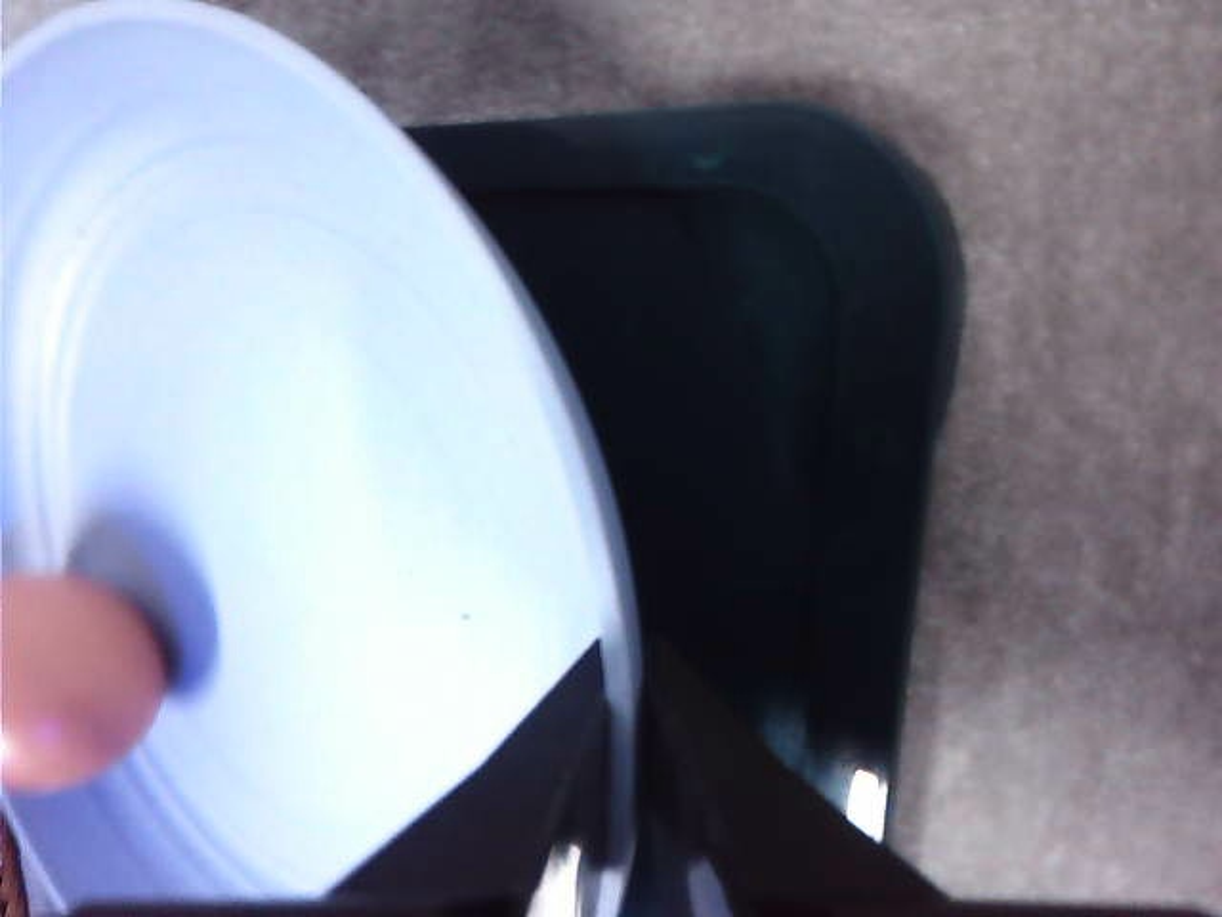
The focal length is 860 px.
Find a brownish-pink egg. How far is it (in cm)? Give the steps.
Position in the image: (67, 679)
Edge pixels: (84, 579), (84, 782)
Apparent size = 782 − 579 = 203 px
Physical size ≈ 4.3 cm
Distance from the camera = focal length × physical size ÷ apparent size = 860 × 4.3 ÷ 203 = 18.2 cm
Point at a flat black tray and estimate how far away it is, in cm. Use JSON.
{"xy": [764, 383], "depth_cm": 11.3}
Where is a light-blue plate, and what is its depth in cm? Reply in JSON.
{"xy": [344, 478], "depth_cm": 15.3}
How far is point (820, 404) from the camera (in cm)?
10.9
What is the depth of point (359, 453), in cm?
14.9
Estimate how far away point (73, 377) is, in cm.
18.7
